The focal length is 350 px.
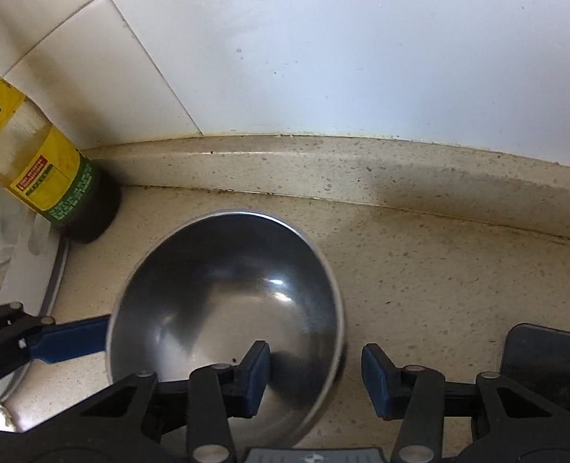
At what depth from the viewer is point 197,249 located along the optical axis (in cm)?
14.9

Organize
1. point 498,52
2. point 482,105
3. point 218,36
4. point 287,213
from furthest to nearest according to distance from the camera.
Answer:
point 287,213 → point 218,36 → point 482,105 → point 498,52

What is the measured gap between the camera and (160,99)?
21.1 cm

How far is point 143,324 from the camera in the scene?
0.485ft

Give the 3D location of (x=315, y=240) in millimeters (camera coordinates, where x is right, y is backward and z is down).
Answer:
(18, -208, 6)

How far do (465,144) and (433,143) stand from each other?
0.017m

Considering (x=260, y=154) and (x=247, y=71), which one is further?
(x=260, y=154)

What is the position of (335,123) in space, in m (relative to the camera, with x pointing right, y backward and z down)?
(0.026, -0.181, -0.059)

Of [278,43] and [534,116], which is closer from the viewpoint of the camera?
[534,116]

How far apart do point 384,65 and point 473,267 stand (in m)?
0.112

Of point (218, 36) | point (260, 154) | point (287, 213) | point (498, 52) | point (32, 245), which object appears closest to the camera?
point (498, 52)

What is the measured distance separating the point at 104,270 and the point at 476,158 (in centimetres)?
27.9

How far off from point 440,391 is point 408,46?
0.419ft

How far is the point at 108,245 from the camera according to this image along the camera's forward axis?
27.9 centimetres

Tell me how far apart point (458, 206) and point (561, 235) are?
66 mm

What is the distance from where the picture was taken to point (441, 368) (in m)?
0.145

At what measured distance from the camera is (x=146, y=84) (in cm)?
20.2

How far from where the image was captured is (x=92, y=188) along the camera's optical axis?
0.268 meters

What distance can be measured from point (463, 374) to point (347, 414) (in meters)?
0.059

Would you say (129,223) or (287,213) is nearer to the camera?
(287,213)

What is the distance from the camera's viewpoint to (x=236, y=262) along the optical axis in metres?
0.151

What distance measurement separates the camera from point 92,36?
0.560 feet

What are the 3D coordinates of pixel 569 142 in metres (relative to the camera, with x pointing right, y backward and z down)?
(0.131, -0.119, -0.046)
